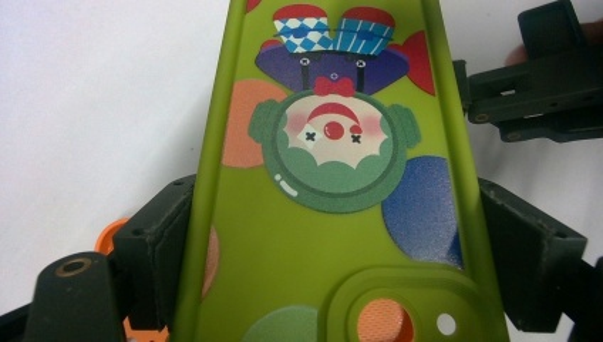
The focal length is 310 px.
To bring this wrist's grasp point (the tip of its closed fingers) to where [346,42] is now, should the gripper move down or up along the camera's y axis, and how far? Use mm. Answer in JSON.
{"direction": "up", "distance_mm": 40}

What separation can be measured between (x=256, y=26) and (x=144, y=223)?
0.065 meters

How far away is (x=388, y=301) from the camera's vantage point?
2.50 inches

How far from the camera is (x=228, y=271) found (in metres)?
0.067

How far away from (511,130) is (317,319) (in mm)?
119

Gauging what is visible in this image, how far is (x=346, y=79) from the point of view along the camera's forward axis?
0.283 ft

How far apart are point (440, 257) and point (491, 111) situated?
79 millimetres

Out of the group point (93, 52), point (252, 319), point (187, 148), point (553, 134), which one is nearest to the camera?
point (252, 319)

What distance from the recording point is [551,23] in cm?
13.6

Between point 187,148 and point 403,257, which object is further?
point 187,148

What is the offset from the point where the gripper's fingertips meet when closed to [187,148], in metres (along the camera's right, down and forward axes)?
(-0.078, -0.015, 0.073)

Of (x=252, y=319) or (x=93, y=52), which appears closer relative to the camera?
(x=252, y=319)

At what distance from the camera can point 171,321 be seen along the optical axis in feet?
0.216

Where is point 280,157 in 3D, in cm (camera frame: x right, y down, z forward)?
(-0.5, -0.3, 7.7)

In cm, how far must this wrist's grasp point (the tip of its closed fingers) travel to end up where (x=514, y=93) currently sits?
7.9

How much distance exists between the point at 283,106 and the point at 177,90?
0.142 meters

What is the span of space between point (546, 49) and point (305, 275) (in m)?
0.149

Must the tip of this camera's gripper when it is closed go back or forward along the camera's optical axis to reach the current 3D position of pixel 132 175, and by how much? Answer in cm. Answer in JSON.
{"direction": "forward", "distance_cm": 6.6}

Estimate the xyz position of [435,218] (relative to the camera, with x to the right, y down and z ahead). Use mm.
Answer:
(32, 11, 72)

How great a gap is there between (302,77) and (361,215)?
42mm

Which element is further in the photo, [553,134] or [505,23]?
[505,23]

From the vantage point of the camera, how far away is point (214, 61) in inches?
8.12

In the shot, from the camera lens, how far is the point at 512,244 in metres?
0.066

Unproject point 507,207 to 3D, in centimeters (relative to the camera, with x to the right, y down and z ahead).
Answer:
(4.6, 0.8, 6.8)

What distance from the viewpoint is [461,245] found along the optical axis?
0.070m

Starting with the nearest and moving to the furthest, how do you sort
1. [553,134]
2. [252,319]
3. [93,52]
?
[252,319] → [553,134] → [93,52]

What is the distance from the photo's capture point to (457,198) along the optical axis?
7.4cm
